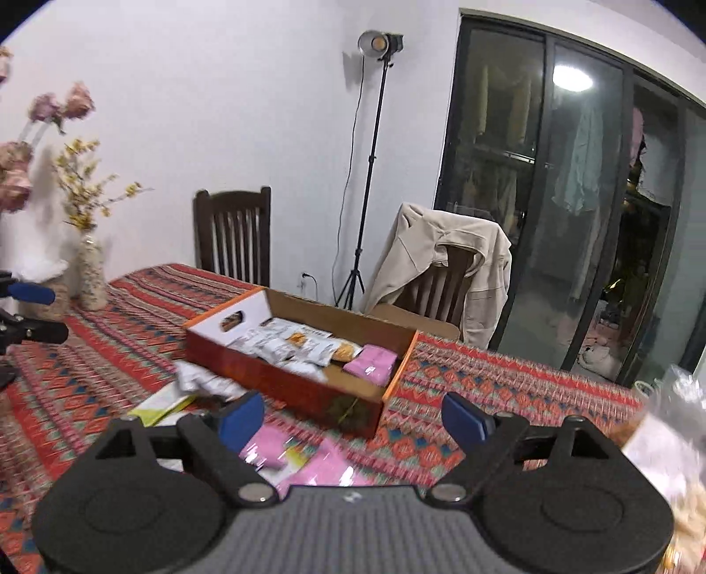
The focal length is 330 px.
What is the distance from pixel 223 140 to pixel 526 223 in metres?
1.686

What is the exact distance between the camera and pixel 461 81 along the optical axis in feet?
4.998

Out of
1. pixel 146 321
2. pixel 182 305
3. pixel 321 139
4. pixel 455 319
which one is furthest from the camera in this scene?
pixel 321 139

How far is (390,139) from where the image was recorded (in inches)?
66.30

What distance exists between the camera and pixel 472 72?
1517mm

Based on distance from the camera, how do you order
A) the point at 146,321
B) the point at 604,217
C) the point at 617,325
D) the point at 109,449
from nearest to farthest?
the point at 109,449 → the point at 146,321 → the point at 604,217 → the point at 617,325

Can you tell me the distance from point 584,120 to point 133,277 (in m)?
2.454

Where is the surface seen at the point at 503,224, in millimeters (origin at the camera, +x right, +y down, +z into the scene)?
(941, -595, 1860)

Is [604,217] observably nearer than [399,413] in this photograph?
No

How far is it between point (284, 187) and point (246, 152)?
0.990 feet

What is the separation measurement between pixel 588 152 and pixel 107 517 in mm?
2423

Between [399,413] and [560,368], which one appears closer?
[399,413]

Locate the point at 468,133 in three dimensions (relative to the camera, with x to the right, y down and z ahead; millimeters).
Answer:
(705, -1148, 1711)

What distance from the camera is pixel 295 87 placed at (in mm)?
1174

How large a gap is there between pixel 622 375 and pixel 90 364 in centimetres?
275.6

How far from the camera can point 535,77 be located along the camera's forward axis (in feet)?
4.550

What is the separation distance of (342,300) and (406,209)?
0.953 meters

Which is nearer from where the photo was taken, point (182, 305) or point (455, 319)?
point (182, 305)

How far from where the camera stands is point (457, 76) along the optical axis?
1507 mm

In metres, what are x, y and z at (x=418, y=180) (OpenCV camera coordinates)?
(0.375, -0.809, 1.780)

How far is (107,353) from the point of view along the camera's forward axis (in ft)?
1.507

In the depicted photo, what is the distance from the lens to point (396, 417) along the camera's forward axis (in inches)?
17.89

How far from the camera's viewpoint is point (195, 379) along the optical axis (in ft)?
1.305
